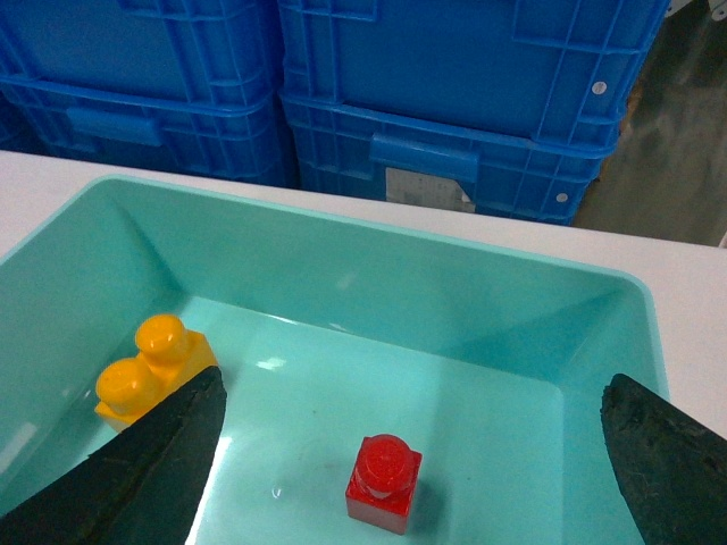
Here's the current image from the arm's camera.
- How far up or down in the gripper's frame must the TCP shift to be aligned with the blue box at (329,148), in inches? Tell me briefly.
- It's 1.8 in down.
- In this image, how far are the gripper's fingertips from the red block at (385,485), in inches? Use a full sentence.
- The straight-line distance between the gripper tips and the red block at (385,485) is 4.8 in.
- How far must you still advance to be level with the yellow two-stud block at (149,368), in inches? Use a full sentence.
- Along where the gripper points, the separation between its tips and the yellow two-stud block at (149,368) is 4.4 in.
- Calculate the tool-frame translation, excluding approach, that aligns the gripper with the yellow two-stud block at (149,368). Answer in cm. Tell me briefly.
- The gripper should go 13.3 cm left and 9.5 cm down.
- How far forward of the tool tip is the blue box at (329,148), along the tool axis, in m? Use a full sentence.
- Measured along the approach axis, the fingertips are short of the blue box at (329,148) by 0.402 m.
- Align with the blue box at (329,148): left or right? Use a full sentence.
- To line up with the blue box at (329,148), the gripper must shift left.
